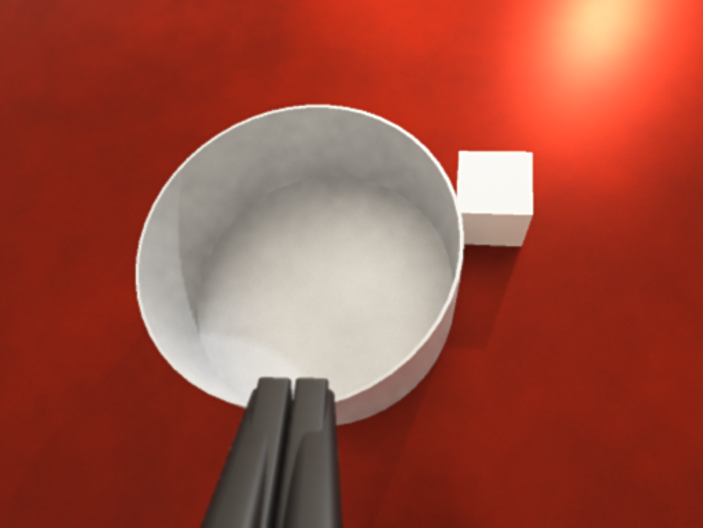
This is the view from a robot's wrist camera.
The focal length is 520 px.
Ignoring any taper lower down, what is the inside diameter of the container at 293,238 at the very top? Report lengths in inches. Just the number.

4.7

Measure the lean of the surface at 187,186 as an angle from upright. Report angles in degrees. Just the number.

0

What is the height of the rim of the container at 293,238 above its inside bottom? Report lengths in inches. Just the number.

2.0

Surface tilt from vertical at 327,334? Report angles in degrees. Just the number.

90

